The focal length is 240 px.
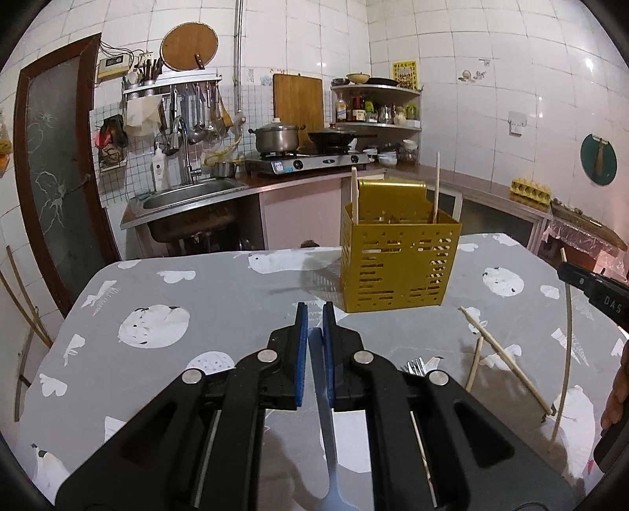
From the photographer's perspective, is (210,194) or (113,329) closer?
(113,329)

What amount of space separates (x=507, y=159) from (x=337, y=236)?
1.395 m

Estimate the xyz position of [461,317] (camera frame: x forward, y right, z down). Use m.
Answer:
(0.299, 0.215, 0.098)

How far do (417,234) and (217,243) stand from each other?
4.572 feet

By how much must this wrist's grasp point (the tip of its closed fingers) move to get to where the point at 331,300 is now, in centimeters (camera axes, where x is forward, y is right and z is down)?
(22.0, 2.6, 3.8)

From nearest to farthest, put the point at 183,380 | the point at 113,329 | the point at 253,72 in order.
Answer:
the point at 183,380 < the point at 113,329 < the point at 253,72

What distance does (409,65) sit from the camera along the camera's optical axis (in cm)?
153.1

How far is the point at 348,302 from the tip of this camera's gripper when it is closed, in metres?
0.199

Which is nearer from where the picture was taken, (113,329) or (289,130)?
(113,329)

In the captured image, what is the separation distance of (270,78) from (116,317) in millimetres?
1685

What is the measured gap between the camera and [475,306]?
31.2cm

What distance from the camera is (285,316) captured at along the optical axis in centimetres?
31.7

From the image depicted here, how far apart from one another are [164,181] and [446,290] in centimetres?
141.5

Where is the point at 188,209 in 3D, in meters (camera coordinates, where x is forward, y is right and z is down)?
(0.845, -0.487, -0.159)

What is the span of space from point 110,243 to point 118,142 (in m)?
0.614

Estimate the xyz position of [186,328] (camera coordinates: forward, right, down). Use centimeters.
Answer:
(28.5, -17.3, 10.6)

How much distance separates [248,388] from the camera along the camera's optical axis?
2.37 inches

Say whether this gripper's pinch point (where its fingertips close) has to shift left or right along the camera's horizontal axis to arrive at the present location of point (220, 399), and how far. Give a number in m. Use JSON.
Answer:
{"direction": "left", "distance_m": 0.028}

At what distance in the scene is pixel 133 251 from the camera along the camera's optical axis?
3.983 feet

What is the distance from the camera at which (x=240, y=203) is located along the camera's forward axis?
1150 millimetres

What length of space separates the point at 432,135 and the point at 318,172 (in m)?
1.161

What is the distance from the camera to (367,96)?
5.587ft

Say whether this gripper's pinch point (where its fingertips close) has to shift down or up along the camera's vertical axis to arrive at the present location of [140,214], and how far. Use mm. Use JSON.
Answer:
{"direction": "up", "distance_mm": 178}

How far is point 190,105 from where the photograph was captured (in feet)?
3.585

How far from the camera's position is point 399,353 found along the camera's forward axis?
0.837 feet

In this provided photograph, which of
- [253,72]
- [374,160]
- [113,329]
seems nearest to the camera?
[113,329]

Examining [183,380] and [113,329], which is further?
[113,329]
